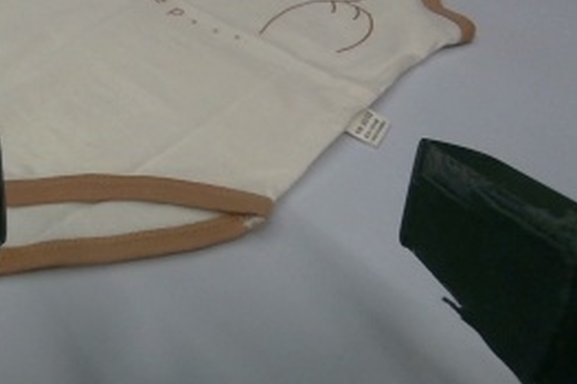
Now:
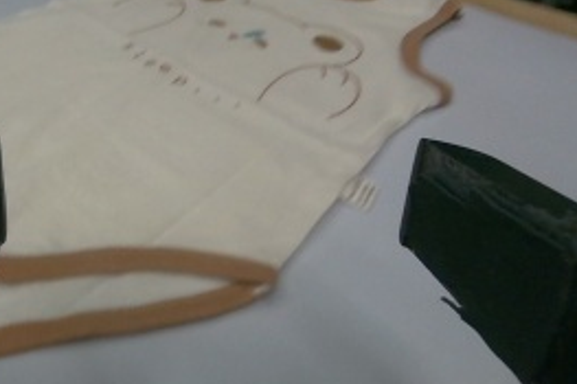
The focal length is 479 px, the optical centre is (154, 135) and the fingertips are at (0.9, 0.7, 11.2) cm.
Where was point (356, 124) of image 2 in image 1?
[367, 58]
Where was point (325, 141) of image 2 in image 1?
[333, 74]
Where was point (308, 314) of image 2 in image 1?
[302, 252]
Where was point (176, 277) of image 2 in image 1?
[160, 207]
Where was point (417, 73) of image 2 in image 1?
[437, 10]
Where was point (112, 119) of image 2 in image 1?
[100, 47]
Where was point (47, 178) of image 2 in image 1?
[23, 104]
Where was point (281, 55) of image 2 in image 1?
out of view
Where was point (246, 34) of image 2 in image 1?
out of view
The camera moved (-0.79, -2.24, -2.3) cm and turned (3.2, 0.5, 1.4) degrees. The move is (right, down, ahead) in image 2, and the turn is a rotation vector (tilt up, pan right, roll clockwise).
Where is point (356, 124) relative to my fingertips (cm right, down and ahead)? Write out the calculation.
Match in image 1: (367, 58)
Lens distortion: small
Corrected for the turn = (367, 58) rotated by (-3.2, -0.5, -1.4) degrees = (359, 80)
Disparity in y = 80 - 124 = -44 px
Pixels from centre = 80 - 135 = -55 px
Depth = (focal length × move down - pixels from centre × move ahead) / disparity = (479 × (-2.24) - (-55) × (-2.3)) / (-44) = (-1072.96 - 126.5) / (-44) = -1199.46 / (-44) = 27.3 cm
Right of the camera = (x - centre x) × depth / focal length = (356 - 154) × 27.3 / 479 = 11.5 cm
Down from the camera = (y - centre y) × depth / focal length = (124 - 135) × 27.3 / 479 = -0.6 cm
From the fingertips = (right, down, depth) - fingertips = (11.5, -0.6, 27.3) - (0.9, 0.7, 11.2) = (10.6, -1.3, 16.1) cm
If I closed now, would that point be between the fingertips? no
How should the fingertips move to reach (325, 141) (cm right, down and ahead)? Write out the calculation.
Match in image 1: (333, 74)
Lens distortion: small
Corrected for the turn = (333, 74) rotated by (-3.2, -0.5, -1.4) degrees = (326, 97)
Disparity in y = 97 - 141 = -44 px
Pixels from centre = 97 - 135 = -38 px
Depth = (focal length × move down - pixels from centre × move ahead) / disparity = (479 × (-2.24) - (-38) × (-2.3)) / (-44) = (-1072.96 - 87.4) / (-44) = -1160.36 / (-44) = 26.4 cm
Right of the camera = (x - centre x) × depth / focal length = (325 - 154) × 26.4 / 479 = 9.4 cm
Down from the camera = (y - centre y) × depth / focal length = (141 - 135) × 26.4 / 479 = 0.3 cm
From the fingertips = (right, down, depth) - fingertips = (9.4, 0.3, 26.4) - (0.9, 0.7, 11.2) = (8.5, -0.4, 15.2) cm
If I closed now, would that point be between the fingertips? no
